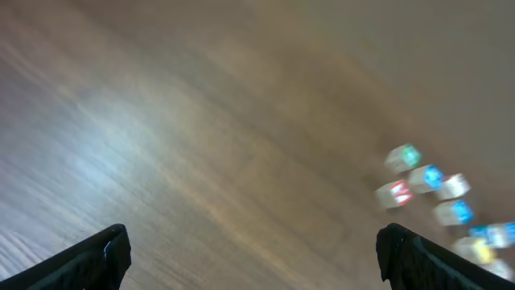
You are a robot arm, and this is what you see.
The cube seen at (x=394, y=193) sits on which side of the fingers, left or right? right
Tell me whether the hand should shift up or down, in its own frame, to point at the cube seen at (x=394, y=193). Down.
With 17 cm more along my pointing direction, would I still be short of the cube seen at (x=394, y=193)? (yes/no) Yes.
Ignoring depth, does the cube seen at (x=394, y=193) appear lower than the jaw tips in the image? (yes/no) No.
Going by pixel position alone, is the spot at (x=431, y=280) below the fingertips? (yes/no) Yes.
